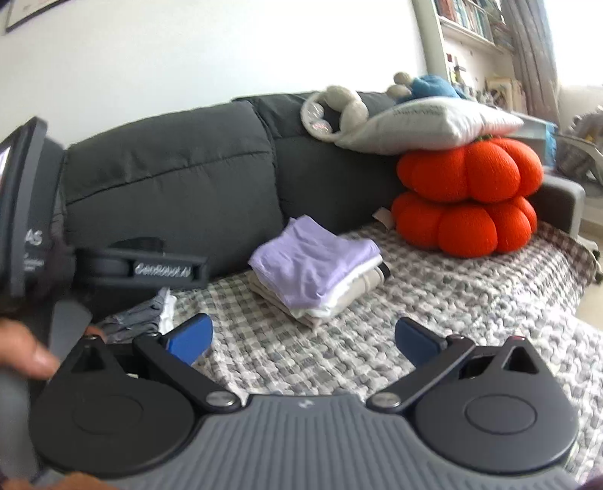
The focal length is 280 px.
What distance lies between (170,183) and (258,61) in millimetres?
558

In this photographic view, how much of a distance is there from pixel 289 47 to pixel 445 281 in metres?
0.925

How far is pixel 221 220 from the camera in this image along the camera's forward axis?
618mm

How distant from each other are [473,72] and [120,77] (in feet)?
6.396

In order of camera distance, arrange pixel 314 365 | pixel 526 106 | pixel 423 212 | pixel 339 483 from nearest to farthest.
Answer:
1. pixel 339 483
2. pixel 314 365
3. pixel 423 212
4. pixel 526 106

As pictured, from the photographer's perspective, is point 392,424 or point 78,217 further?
point 78,217

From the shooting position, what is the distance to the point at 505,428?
38 mm

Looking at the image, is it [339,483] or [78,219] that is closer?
[339,483]

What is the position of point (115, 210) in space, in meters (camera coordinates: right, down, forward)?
(-0.434, -0.083, 0.556)

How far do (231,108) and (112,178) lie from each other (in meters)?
0.370

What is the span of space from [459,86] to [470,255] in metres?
1.104

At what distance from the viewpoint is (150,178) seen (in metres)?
0.589

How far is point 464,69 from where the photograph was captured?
1.075 metres

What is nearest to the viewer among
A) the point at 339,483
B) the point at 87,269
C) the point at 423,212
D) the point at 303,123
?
the point at 339,483

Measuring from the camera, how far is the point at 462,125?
0.441m

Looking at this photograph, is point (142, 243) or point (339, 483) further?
point (142, 243)

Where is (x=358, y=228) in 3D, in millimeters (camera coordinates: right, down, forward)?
(152, -45, 748)

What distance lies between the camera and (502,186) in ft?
1.426

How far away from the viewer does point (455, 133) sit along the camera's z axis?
0.430 metres

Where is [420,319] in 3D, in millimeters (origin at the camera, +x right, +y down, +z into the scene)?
(175, 110, 380)

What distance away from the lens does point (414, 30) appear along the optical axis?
1034mm

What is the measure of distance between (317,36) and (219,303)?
1007 mm

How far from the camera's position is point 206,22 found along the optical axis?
2.303 feet
